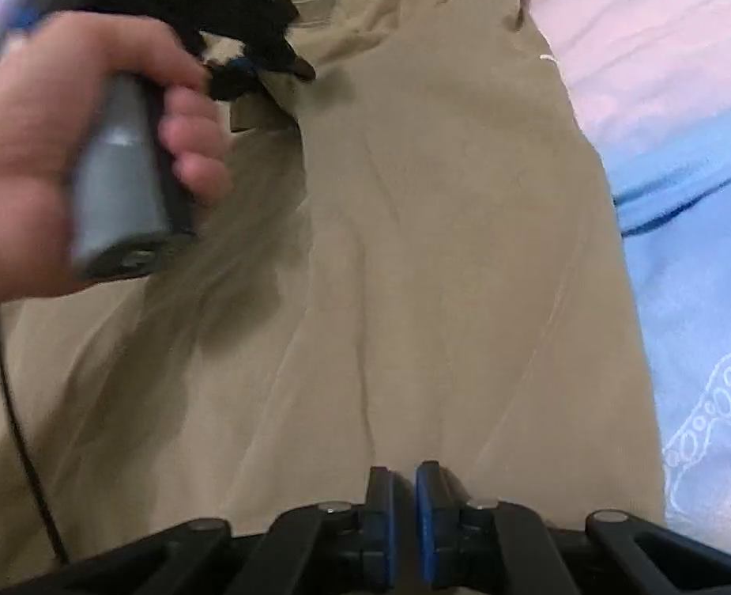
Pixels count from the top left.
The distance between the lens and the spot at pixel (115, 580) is 6.9 cm.
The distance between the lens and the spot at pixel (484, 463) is 14.0 cm.
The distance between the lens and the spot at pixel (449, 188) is 23.3 cm.
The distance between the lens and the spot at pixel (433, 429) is 15.3 cm.
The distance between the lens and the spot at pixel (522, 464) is 14.0 cm.
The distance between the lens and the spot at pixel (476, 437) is 14.5 cm.
